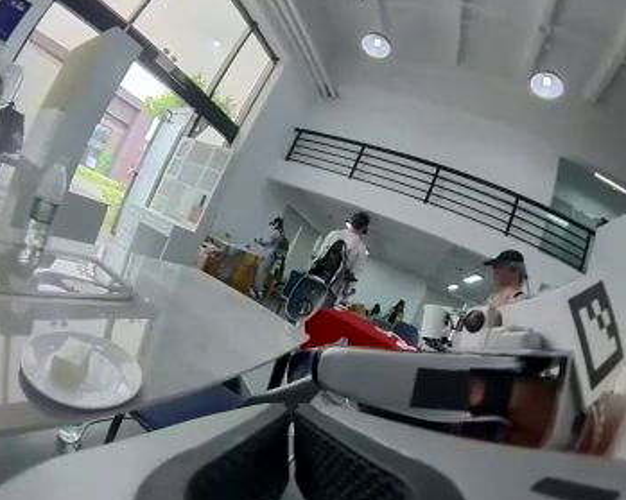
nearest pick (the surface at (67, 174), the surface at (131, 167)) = surface at (67, 174)
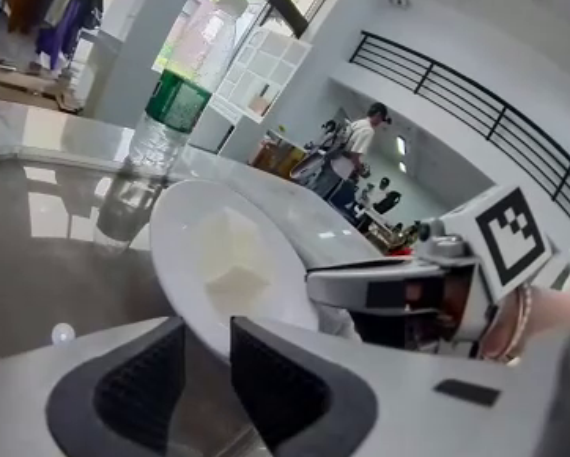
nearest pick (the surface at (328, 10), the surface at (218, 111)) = surface at (218, 111)
